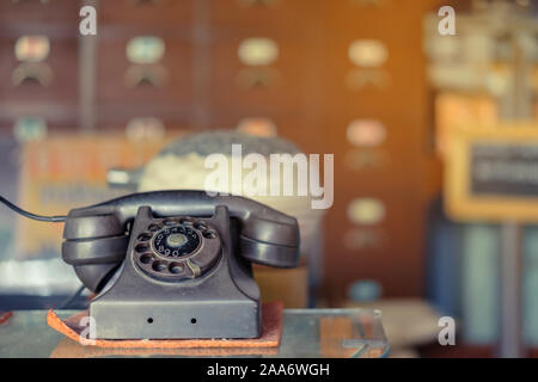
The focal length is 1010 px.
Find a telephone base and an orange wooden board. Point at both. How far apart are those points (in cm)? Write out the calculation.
Telephone base: pixel (177, 320), depth ≈ 93.3 cm
Orange wooden board: pixel (264, 340), depth ≈ 93.7 cm
Offset across the image ≈ 8.3 cm
Depth offset = 93.7 - 93.3 = 0.4 cm
Distance = √(offset across the image² + depth offset²) = √(8.3² + 0.4²) = 8.3 cm
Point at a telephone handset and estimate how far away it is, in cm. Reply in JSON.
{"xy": [177, 263], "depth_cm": 99.4}
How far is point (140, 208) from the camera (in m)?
1.042
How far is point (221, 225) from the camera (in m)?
1.033
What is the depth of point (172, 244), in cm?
100.8
